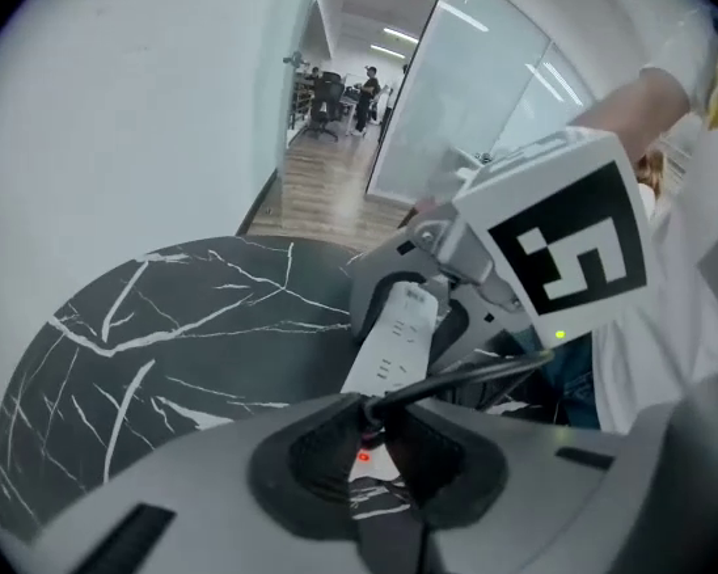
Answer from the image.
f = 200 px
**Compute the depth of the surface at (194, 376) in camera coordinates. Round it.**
about 12cm

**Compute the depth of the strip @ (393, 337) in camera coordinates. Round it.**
about 16cm

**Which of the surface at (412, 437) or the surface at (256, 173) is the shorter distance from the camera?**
the surface at (412, 437)

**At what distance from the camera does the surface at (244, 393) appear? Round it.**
about 13cm

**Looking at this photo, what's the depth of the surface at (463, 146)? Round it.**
about 159cm

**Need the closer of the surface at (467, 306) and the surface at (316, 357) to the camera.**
the surface at (467, 306)

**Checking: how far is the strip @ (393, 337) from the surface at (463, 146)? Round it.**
about 226cm

